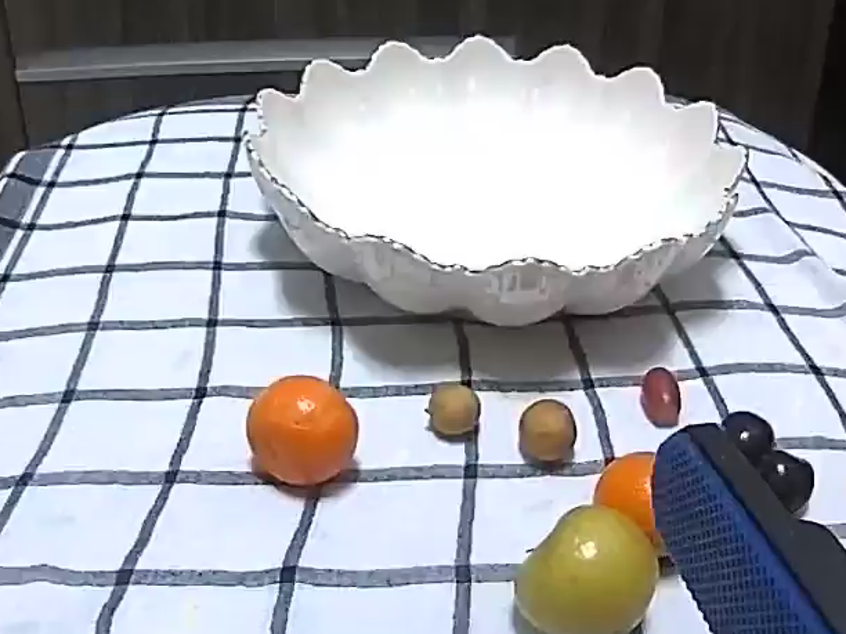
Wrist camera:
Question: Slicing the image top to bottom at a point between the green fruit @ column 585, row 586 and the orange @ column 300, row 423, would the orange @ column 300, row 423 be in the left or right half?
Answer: left

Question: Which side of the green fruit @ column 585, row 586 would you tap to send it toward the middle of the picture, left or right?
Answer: right

